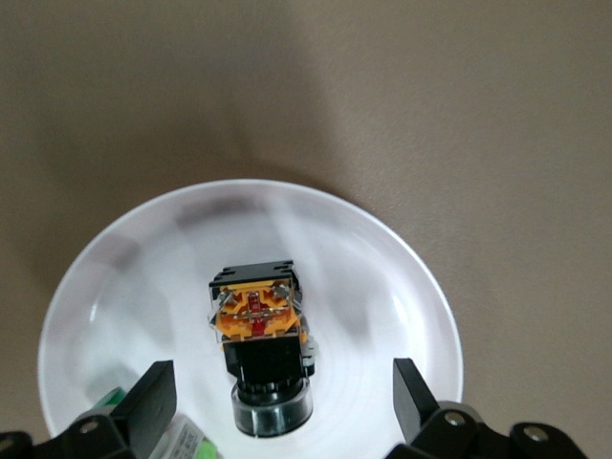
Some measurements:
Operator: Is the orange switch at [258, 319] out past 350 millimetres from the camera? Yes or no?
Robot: no
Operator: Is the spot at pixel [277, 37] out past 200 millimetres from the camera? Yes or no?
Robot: no
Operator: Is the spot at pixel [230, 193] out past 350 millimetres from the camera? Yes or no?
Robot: no
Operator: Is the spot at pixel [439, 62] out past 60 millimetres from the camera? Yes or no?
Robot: yes
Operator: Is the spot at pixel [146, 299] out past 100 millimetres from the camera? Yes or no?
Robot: yes
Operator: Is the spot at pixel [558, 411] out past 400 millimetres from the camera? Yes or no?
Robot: no
